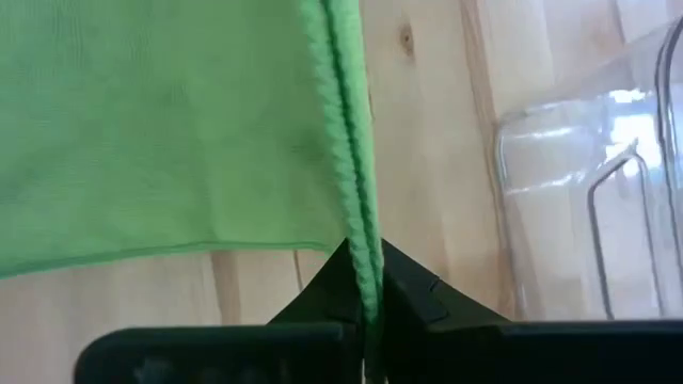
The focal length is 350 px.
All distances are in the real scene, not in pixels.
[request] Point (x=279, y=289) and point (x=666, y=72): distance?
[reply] 29.2 cm
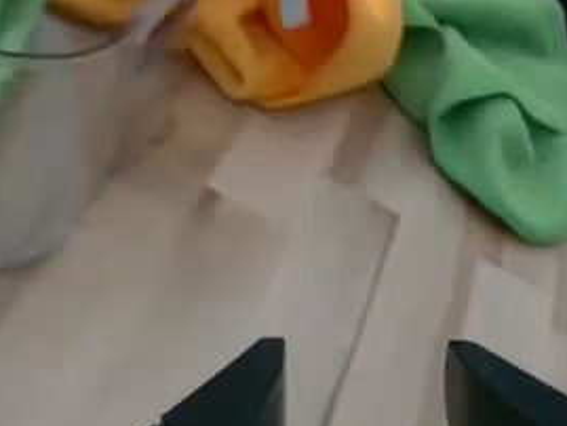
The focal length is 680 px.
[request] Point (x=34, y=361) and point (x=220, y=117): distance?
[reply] 15.2 cm
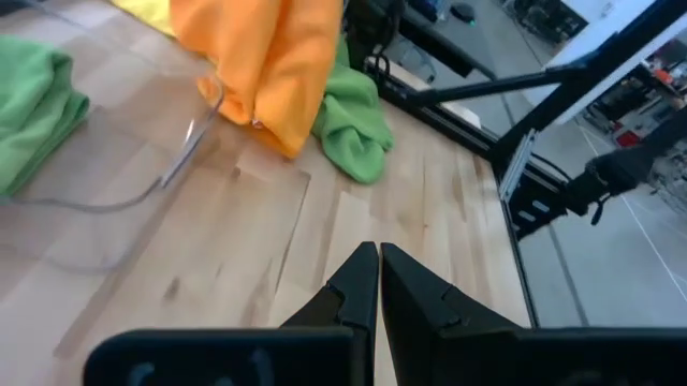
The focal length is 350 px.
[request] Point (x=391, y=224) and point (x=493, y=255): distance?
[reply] 19.3 cm
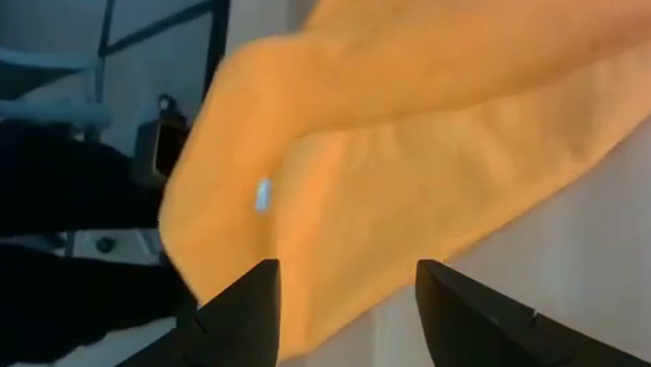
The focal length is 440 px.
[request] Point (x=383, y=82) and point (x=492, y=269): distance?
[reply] 12.6 cm
